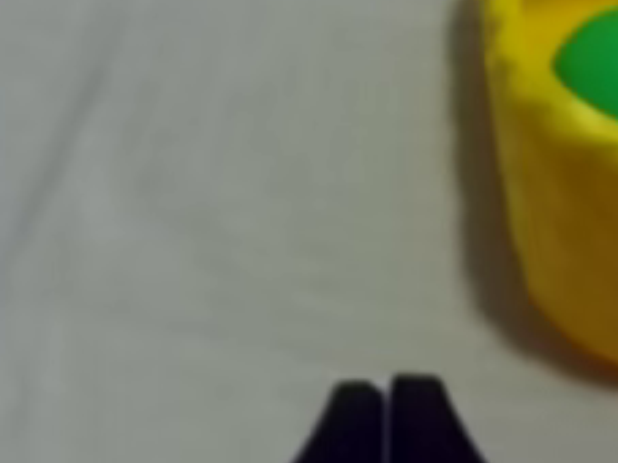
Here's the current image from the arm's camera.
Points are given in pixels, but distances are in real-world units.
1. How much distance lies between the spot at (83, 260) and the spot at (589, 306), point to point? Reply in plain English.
roughly 15.3 centimeters
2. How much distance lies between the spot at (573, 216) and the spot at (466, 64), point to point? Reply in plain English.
roughly 15.0 centimeters
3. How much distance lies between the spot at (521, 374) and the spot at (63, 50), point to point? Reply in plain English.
roughly 21.0 centimeters
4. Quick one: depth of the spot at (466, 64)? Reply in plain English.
Roughly 39.0 centimeters.
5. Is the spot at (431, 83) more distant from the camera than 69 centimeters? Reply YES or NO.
NO
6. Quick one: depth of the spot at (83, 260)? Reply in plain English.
Roughly 32.6 centimeters from the viewpoint.
